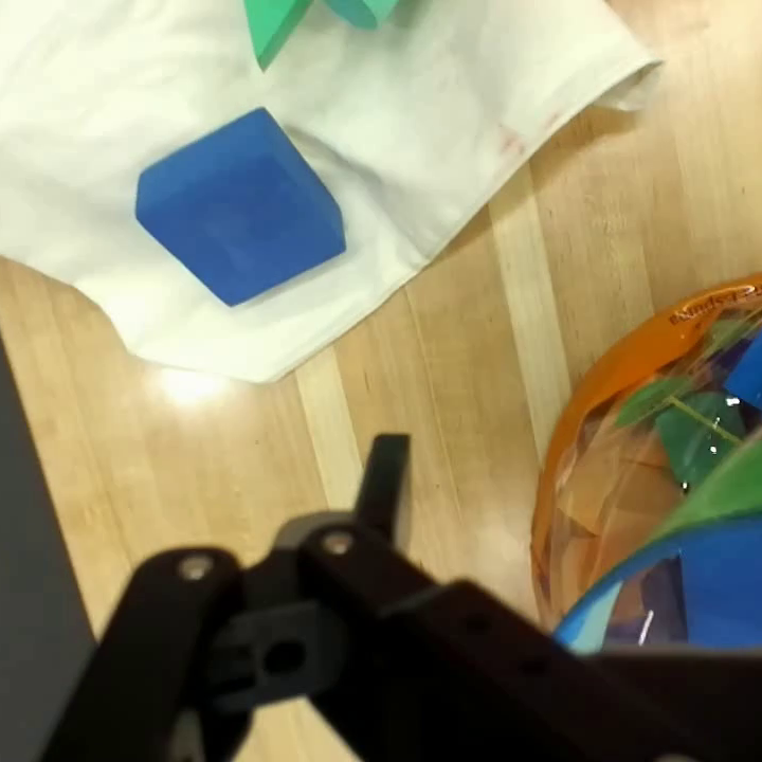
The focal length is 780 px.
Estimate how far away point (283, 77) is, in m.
0.413
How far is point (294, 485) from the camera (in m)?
0.479
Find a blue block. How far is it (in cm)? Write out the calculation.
Location: (241, 206)
Edge pixels: (167, 251), (314, 172)
Apparent size = √((314 - 167)² + (251 - 172)²) = 167 px
True size ≈ 8.3 cm
Depth = focal length × true size / apparent size = 780 × 8.3 / 167 = 38.8 cm
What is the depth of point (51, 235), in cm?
41.8
